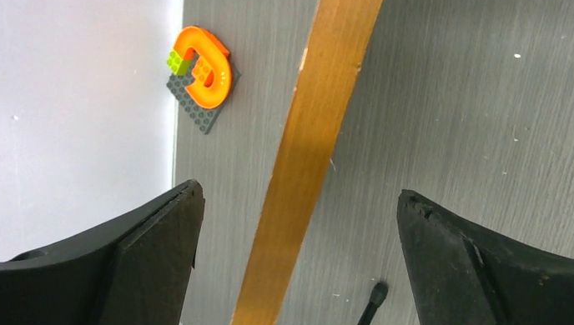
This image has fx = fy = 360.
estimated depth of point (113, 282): 8.2 cm
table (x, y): (495, 74)
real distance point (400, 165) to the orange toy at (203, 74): 33.0 cm
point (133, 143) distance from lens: 64.3 cm
